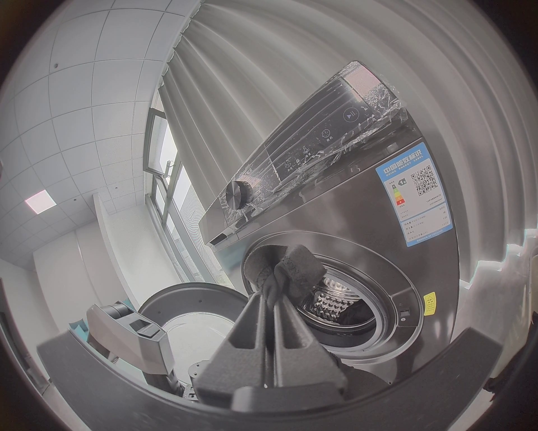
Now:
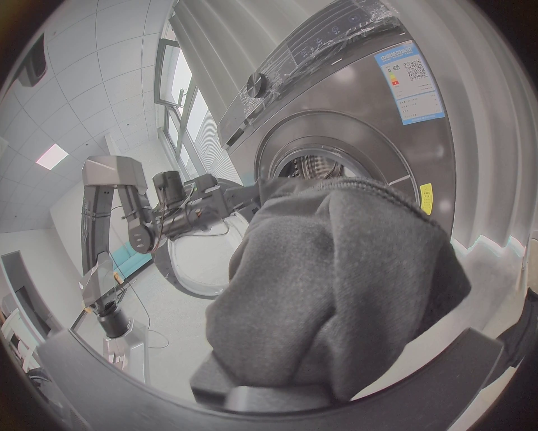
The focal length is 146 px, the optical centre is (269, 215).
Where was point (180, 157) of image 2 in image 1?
[166, 224]
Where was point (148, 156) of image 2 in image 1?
[135, 221]
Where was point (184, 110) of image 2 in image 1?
[170, 180]
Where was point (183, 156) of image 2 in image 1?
[169, 223]
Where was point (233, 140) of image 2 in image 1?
[216, 241]
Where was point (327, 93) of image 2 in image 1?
[318, 215]
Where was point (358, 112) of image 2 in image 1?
[355, 237]
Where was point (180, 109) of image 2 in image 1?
[167, 178]
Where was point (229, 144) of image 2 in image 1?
[212, 243]
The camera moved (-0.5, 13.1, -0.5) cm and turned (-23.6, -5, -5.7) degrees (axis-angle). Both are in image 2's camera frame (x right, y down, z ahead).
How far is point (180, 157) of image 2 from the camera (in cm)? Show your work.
Same point in image 1: (166, 224)
Lens distortion: too large to triangulate
Depth by eye ≈ 310.8 cm
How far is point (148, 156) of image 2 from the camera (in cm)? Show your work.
Same point in image 1: (135, 221)
Lens distortion: too large to triangulate
Depth by eye ≈ 285.9 cm
